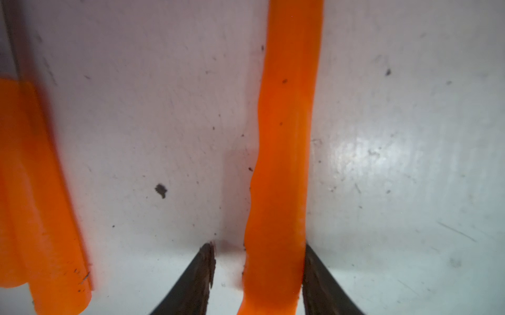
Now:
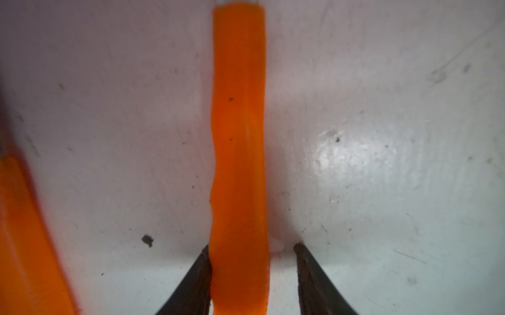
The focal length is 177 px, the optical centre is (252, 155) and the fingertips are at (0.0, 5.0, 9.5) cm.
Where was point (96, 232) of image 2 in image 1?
[110, 178]
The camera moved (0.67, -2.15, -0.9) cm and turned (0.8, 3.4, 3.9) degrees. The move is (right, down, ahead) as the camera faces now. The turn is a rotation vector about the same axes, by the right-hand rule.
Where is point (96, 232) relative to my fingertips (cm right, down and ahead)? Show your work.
In image 1: (110, 178)
Lens distortion: small, but non-square pixels can throw off triangulation
Depth ≈ 9.5 cm
Right of the camera ≈ -8.4 cm
Down from the camera ≈ 3.9 cm
From the fingertips = (right, down, depth) - fingertips = (-8.4, 3.9, 9.5) - (0.0, 5.0, 9.5) = (-8.4, -1.1, 0.0) cm
Is that point where the fingertips would close? no
